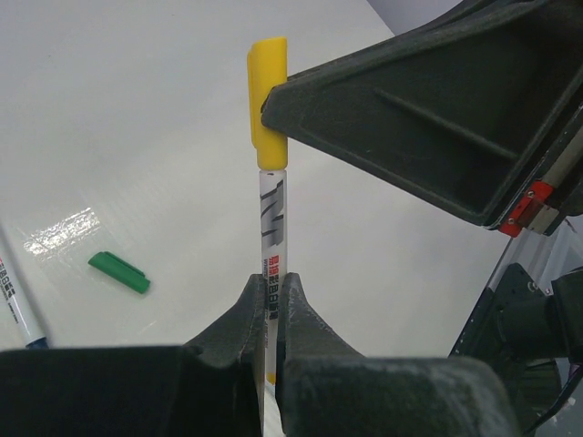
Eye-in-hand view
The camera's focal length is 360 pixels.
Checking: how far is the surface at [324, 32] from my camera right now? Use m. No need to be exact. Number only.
0.47

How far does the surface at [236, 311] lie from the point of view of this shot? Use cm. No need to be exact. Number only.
10

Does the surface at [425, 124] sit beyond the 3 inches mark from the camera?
Yes.

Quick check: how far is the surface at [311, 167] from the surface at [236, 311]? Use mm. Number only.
286

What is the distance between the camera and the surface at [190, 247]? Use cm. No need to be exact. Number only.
28

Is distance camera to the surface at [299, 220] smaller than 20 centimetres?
No.

